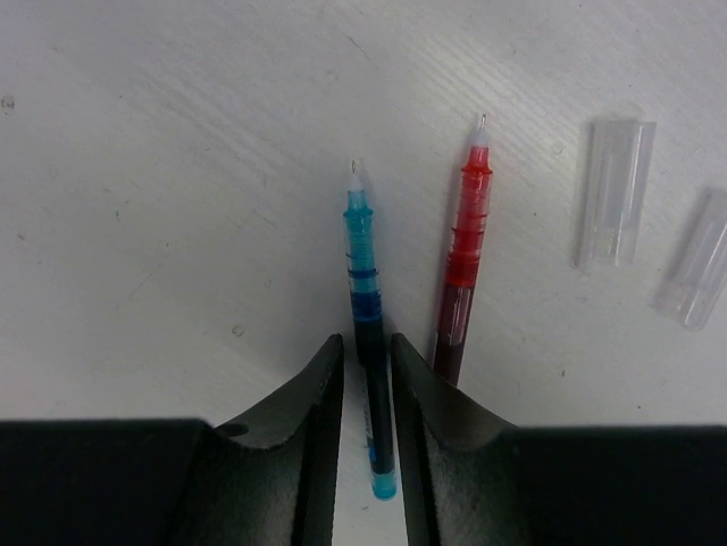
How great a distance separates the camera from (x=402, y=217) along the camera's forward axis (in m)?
0.13

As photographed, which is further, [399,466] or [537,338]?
[399,466]

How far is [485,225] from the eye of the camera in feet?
0.44

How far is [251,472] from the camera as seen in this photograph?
0.153ft

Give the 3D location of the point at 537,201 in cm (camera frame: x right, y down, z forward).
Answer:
(4.8, -2.3, 13.0)

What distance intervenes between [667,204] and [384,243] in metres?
0.08

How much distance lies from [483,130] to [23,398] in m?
0.18

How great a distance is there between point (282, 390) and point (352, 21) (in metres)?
0.09

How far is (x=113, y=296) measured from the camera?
145 millimetres

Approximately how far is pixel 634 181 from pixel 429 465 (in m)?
0.10

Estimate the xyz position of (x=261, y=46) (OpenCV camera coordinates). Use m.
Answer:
(-0.029, -0.061, 0.116)

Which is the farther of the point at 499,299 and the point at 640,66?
the point at 499,299

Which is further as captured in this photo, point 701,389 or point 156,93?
point 701,389

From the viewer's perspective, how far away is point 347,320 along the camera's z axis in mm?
146

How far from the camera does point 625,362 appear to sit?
0.15m

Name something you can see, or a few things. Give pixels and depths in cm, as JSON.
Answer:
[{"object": "blue pen", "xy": [366, 286], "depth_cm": 13.4}, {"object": "red pen", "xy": [465, 251], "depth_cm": 13.1}]

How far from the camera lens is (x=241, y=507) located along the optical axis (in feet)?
0.16

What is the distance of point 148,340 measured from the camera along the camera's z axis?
151 mm
